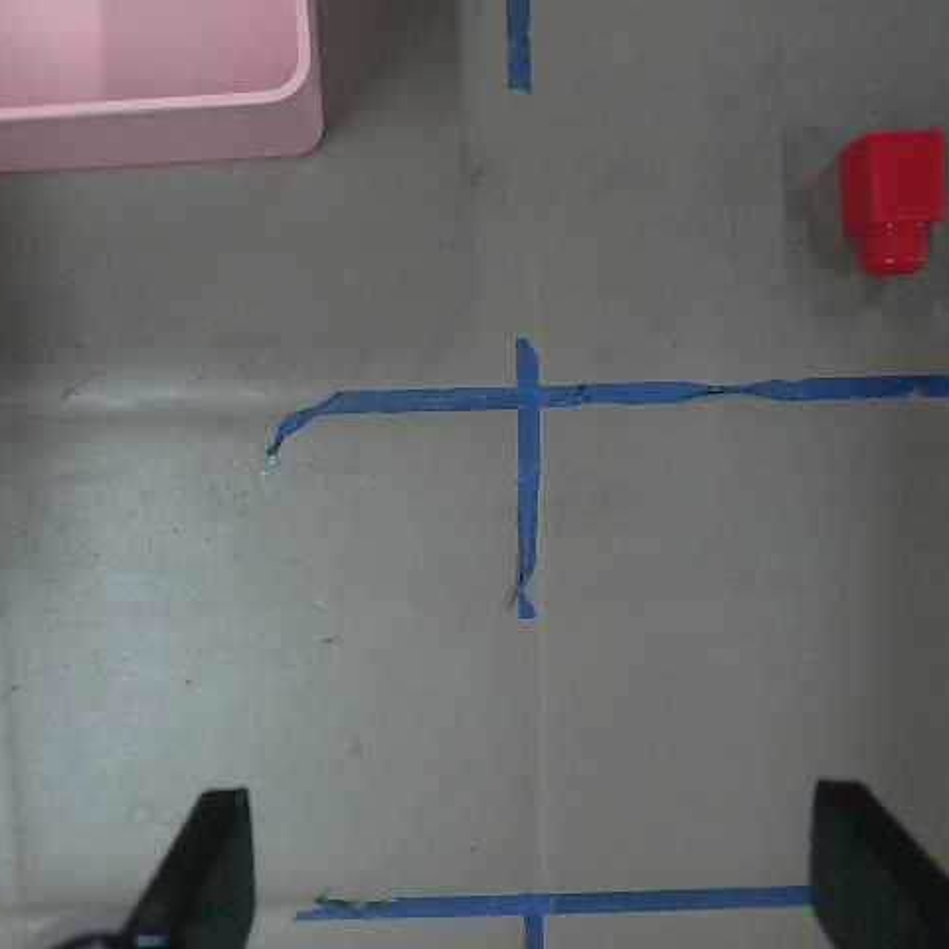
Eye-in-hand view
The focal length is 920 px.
Prompt: The red block located at (892, 169): how far in front of the fingers, along the direction the hand points (m)? Just the number.
Response: 0.24

Prompt: Horizontal and vertical move so the jaws point at the red block located at (892, 169) (m)?
Response: right: 0.17 / up: 0.16

